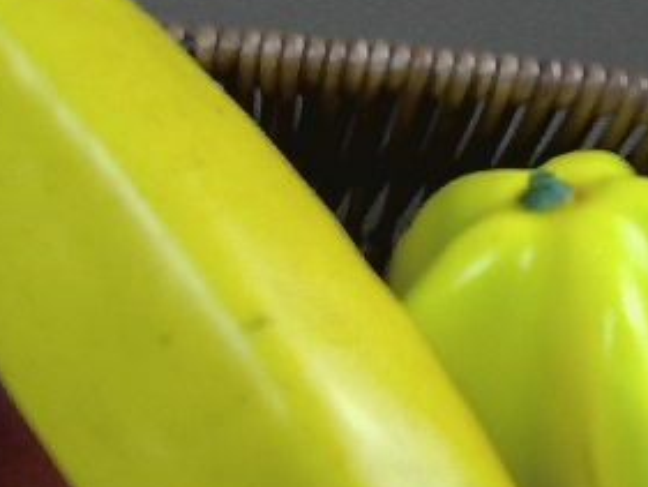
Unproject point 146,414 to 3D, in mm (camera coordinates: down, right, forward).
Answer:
(16, -16, 99)

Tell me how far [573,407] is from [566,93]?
49 millimetres

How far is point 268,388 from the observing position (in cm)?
9.7

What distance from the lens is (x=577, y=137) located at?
160mm

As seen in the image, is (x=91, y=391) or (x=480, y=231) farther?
(x=480, y=231)

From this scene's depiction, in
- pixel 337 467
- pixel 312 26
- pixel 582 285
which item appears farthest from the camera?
pixel 312 26

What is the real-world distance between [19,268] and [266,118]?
0.069m

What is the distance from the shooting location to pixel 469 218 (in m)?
0.145

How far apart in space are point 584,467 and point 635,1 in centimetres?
10.0

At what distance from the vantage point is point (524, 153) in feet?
0.544

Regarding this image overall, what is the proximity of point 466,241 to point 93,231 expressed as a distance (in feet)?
0.184

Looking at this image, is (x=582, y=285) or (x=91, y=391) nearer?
(x=91, y=391)

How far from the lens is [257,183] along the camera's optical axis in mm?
105

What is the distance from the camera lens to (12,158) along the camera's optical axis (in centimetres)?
10.1

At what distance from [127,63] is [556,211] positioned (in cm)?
6.0

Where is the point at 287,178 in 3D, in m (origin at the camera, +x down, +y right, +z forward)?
(-0.007, -0.004, 0.109)

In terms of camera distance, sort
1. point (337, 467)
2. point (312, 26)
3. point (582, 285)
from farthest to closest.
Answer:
point (312, 26)
point (582, 285)
point (337, 467)

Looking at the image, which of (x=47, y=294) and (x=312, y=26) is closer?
(x=47, y=294)

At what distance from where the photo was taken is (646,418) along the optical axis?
12.8cm

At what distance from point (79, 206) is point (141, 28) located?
23 mm

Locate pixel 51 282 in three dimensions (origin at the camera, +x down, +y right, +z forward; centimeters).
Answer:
(0.4, -2.5, 10.0)

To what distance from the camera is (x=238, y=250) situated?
100 mm

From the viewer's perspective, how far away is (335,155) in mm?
171
